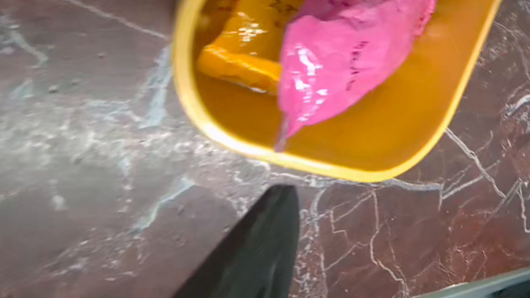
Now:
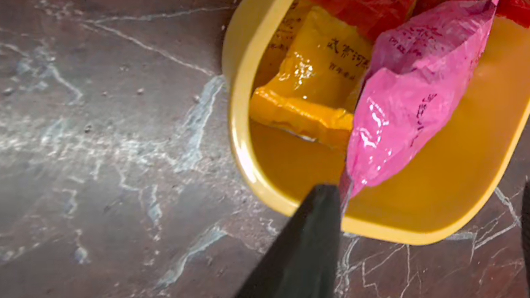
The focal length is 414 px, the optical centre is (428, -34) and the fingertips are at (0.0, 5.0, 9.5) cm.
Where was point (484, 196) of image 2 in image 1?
[433, 138]
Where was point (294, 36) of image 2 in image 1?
out of view
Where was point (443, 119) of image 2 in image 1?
[382, 67]
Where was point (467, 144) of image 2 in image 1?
[418, 95]
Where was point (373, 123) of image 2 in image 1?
[304, 66]
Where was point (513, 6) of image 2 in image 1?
out of view
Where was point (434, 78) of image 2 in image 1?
[363, 27]
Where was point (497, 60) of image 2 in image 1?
[446, 19]
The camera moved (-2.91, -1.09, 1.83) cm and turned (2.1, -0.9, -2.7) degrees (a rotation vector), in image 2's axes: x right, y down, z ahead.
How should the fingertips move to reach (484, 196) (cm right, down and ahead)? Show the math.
Same point in image 1: (433, 138)
Lens distortion: small
Corrected for the turn = (433, 138) rotated by (-2.1, 0.9, 2.7) degrees = (431, 156)
Parallax in x = 431 - 484 = -53 px
Pixels from centre = 431 - 428 = 3 px
Depth = (focal length × move right - pixels from centre × move ahead) / parallax = (414 × (-2.91) - 3 × 1.83) / (-53) = (-1204.74 - 5.49) / (-53) = -1210.23 / (-53) = 22.8 cm
Right of the camera ≈ 3.1 cm
Down from the camera ≈ 11.9 cm
Offset = (right, down, depth) - fingertips = (3.1, 11.9, 22.8) - (0.0, 5.0, 9.5) = (3.1, 6.9, 13.3) cm
Between the fingers? no
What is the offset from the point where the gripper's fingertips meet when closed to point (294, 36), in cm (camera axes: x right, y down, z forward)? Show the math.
Same point in image 1: out of view, so can't triangulate
Depth by eye ≈ 17.3 cm
Right of the camera = (x - centre x) × depth / focal length = (294 - 428) × 17.3 / 414 = -5.6 cm
Down from the camera = (y - centre y) × depth / focal length = (36 - (-34)) × 17.3 / 414 = 2.9 cm
Offset = (right, down, depth) - fingertips = (-5.6, 2.9, 17.3) - (0.0, 5.0, 9.5) = (-5.6, -2.1, 7.8) cm
Between the fingers? no
